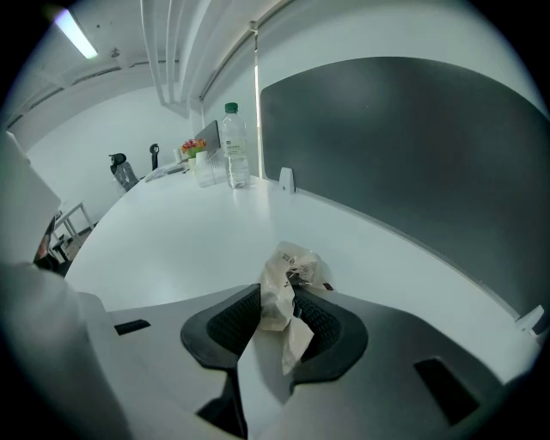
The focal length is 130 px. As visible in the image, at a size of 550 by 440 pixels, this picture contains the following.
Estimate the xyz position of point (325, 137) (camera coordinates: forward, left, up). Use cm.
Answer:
(18.6, -8.3, 14.1)

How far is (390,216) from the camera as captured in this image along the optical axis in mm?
154

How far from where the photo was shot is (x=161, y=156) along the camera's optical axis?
2.041 metres

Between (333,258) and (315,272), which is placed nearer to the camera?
(315,272)

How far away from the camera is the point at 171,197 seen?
0.333 meters

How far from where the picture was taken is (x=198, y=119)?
167.4 centimetres

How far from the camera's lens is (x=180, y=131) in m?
2.069

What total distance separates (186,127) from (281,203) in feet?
10.919

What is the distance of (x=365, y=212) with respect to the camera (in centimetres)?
18.6

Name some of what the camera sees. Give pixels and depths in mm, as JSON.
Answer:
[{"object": "wrapper", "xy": [284, 284], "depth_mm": 110}]

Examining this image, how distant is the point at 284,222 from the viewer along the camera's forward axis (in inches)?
7.97

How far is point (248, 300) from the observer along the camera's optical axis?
0.087 meters

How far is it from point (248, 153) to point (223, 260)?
3.344 ft

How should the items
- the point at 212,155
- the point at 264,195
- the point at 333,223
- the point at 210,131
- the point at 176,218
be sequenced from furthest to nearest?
the point at 210,131
the point at 212,155
the point at 264,195
the point at 176,218
the point at 333,223

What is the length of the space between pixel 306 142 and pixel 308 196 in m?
0.112

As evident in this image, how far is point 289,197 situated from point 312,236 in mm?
134

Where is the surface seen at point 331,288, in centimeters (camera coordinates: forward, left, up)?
(11.7, -5.6, -6.7)

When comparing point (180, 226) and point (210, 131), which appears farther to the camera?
point (210, 131)
